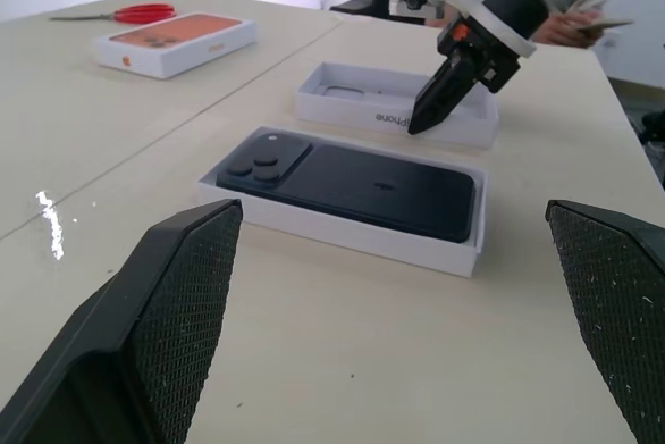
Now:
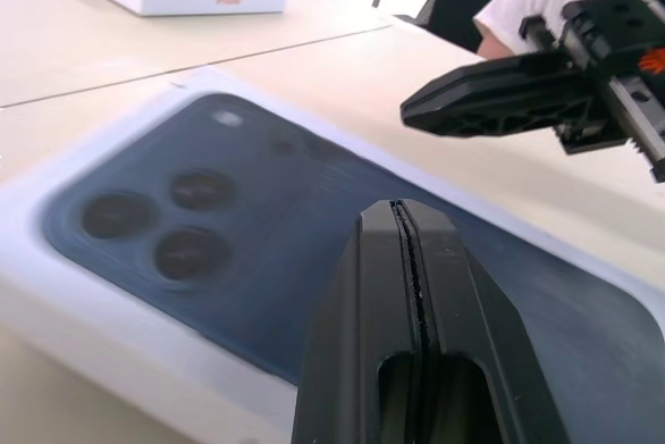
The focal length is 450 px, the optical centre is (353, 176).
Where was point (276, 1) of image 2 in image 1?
[248, 35]
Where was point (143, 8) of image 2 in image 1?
[164, 74]
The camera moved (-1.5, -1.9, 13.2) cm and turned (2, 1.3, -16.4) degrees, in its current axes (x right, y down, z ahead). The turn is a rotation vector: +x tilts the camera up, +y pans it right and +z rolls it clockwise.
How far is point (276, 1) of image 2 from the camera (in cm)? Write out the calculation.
Match in image 1: (248, 35)
Lens distortion: small
With the camera's turn undone = (248, 35) rotated by (-2, -1.3, 16.4) degrees = (280, 26)
Parallax in y = 26 - 1 = 25 px
Pixels from centre = 26 - 176 = -150 px
Depth = (focal length * move down - pixels from centre * move ahead) / parallax = (450 * (-1.9) - (-150) * 13.2) / 25 = (-855 - (-1980)) / 25 = 1125 / 25 = 45.0 cm
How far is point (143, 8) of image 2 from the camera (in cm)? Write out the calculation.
Match in image 1: (164, 74)
Lens distortion: small
With the camera's turn undone = (164, 74) rotated by (-2, -1.3, 16.4) degrees = (188, 39)
Parallax in x = 188 - 143 = 45 px
Pixels from centre = 188 - 353 = -165 px
Depth = (focal length * move right - pixels from centre * move ahead) / parallax = (450 * (-1.5) - (-165) * 13.2) / 45 = (-675 - (-2178)) / 45 = 1503 / 45 = 33.4 cm
